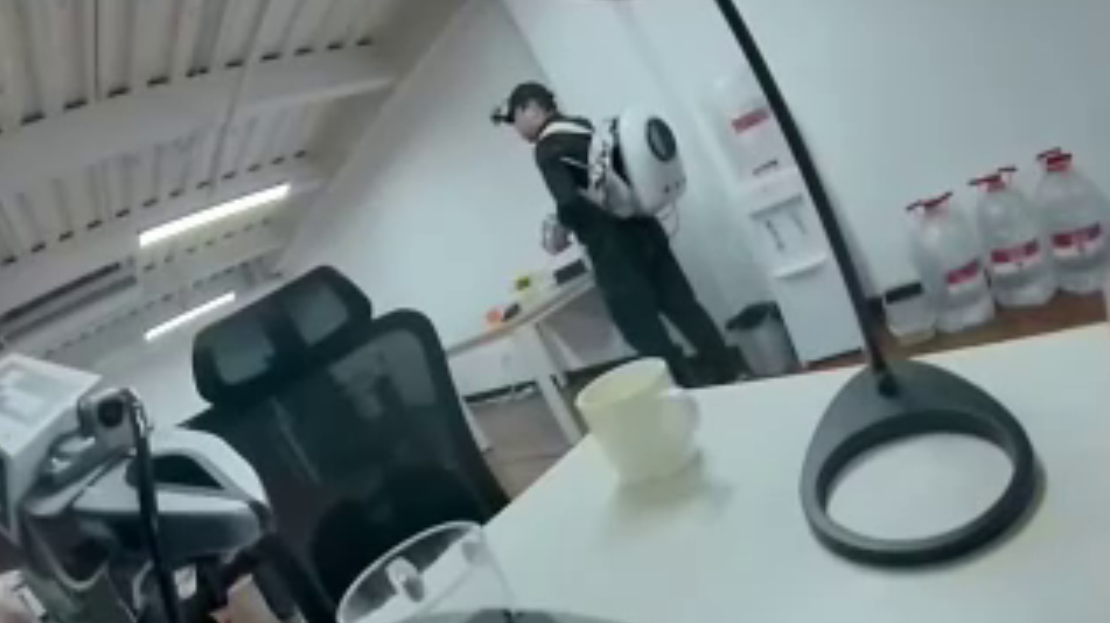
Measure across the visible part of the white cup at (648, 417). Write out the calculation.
Actual size ≈ 8.5 cm
Edge pixels: (602, 445), (687, 395)
Size in pixels = √((687 - 602)² + (445 - 395)²) = 99 px
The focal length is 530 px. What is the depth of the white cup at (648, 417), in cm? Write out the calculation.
Distance = focal length × actual size / size in pixels = 530 × 8.5 / 99 = 45.5 cm
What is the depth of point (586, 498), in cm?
49.3
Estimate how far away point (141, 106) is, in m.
2.463
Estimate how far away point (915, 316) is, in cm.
183.2
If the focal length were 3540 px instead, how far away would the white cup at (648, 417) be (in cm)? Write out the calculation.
Distance = focal length × actual size / size in pixels = 3540 × 8.5 / 99 = 303.9 cm
